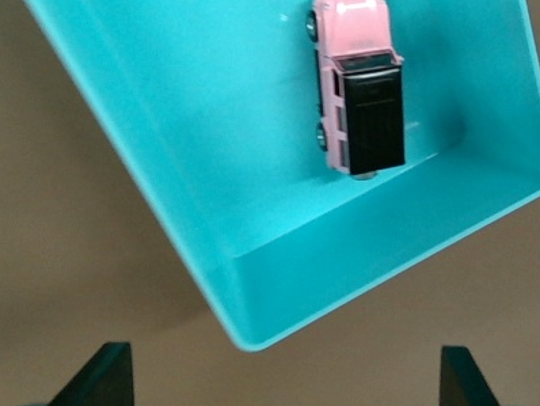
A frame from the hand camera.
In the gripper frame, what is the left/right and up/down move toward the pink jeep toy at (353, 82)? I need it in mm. It's 30 millimeters to the right and 93 millimeters up.
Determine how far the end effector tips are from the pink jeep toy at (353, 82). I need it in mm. My estimate: 212 millimeters.
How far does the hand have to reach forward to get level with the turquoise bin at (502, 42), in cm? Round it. About 18 centimeters, forward only.
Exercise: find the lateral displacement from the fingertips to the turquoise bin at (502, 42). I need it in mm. Just about 125 millimeters to the right.
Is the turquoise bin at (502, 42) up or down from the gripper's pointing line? It's up.
